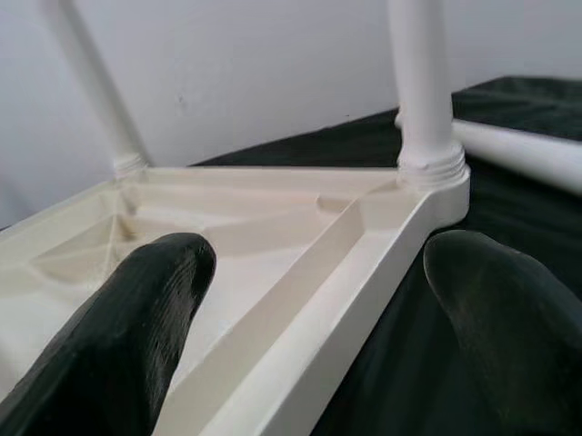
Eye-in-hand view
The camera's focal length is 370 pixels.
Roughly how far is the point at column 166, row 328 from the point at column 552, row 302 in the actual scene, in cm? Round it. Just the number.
7
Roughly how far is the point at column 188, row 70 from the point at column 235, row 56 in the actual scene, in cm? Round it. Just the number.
8
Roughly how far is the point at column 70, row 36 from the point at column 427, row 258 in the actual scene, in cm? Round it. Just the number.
64
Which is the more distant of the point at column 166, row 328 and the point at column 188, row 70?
point at column 188, row 70
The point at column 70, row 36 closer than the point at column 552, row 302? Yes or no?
no
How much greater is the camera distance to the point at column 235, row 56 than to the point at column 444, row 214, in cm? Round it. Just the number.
29
